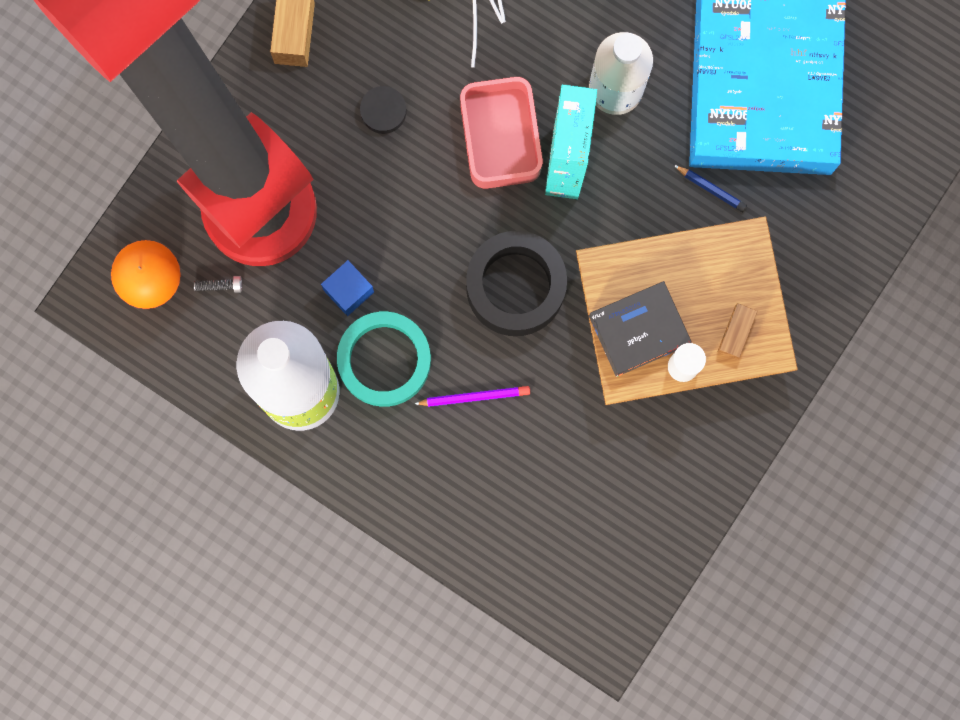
1. From the camera, how far is the bottle located at x=288, y=375? I need it in feet. Format: JSON
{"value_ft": 6.2}
2. distance from the cube located at x=347, y=288 to the box located at x=571, y=141? I need it in feet. Format: JSON
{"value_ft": 1.0}
3. How far from the camera would you say the spot at x=701, y=163 is? I need it in feet. Format: JSON
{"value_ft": 7.1}
4. Could you estimate how far the spot at x=644, y=341 is from the camera? I need it in feet. Format: JSON
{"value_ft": 6.8}
5. What is the distance between the camera and the box located at x=571, y=141? I need it in feet. Format: JSON
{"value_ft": 6.6}
6. What's the camera's distance to the cube located at x=347, y=288? I need it in feet. Format: JSON
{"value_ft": 7.0}
7. I need to know: is the spot at x=828, y=350 over 3 feet from the camera? Format: JSON
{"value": true}
8. what depth is the spot at x=659, y=249 at
I need it in feet. Format: JSON
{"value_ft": 6.9}
